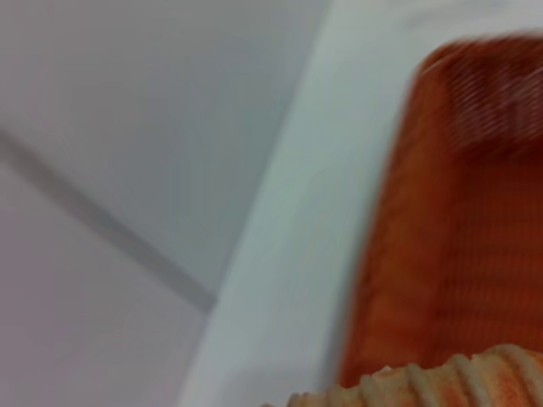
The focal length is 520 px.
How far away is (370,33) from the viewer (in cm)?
52.1

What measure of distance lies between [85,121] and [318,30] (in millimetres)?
301

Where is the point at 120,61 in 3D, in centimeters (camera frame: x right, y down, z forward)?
(-9.2, -9.2, 33.1)

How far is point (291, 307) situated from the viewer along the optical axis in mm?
421

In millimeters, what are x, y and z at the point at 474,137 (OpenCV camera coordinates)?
(165, -54, 412)

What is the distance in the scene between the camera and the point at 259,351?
0.413 metres

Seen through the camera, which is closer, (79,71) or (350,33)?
(79,71)

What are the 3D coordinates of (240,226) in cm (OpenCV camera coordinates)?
(-2.2, 1.9, 45.6)

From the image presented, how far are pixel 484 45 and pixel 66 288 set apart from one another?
1.054ft

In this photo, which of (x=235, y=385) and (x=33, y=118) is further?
(x=235, y=385)

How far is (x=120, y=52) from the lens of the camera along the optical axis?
0.331 m

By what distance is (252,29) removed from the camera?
439 mm

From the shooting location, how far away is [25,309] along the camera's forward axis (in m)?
0.296

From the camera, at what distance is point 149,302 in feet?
1.225

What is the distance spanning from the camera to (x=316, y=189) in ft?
1.518

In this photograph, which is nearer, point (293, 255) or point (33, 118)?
point (33, 118)

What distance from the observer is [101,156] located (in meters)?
0.326

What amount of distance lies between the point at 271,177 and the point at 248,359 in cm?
16.6

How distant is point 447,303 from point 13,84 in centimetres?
31.5

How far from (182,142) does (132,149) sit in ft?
0.156

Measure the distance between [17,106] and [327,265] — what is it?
0.257 meters
